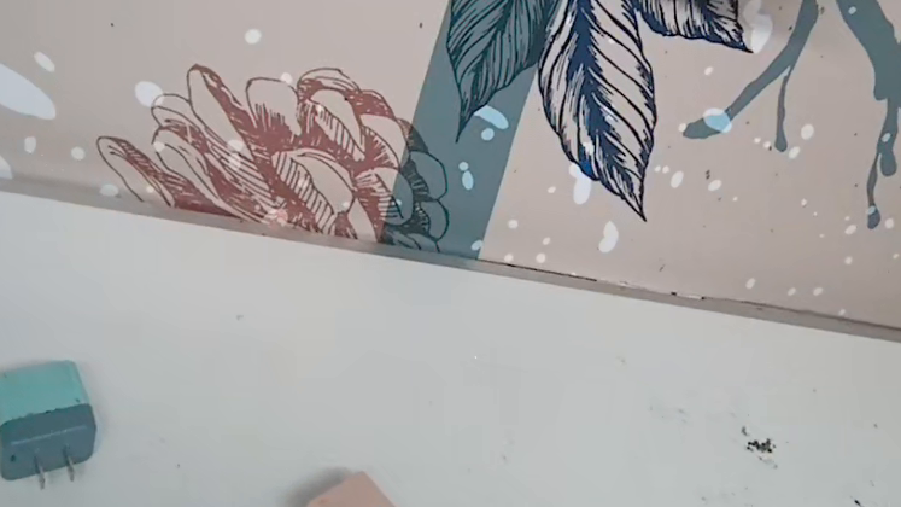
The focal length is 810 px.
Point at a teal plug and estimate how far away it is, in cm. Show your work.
Pixel: (44, 417)
Opposite edges: (33, 366), (51, 467)
Apparent size = √((51 - 33)² + (467 - 366)²) = 103 px
Physical size ≈ 4.8 cm
Distance from the camera = focal length · physical size / apparent size = 810 · 4.8 / 103 = 37.7 cm
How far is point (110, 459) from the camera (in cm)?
41.8
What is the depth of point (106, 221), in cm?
55.2
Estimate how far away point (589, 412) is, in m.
0.569
